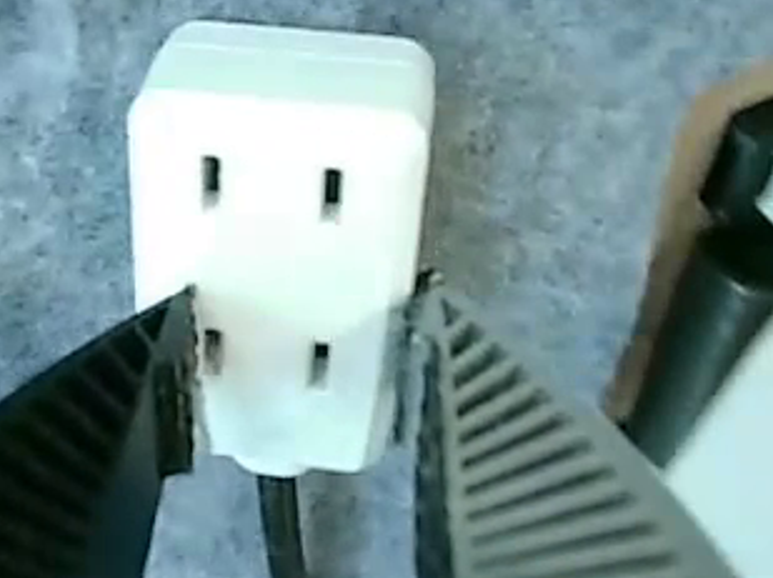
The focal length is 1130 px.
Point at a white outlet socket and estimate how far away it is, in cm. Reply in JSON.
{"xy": [281, 163], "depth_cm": 13.2}
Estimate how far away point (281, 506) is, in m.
0.170
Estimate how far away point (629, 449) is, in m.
0.102
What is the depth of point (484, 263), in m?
0.163
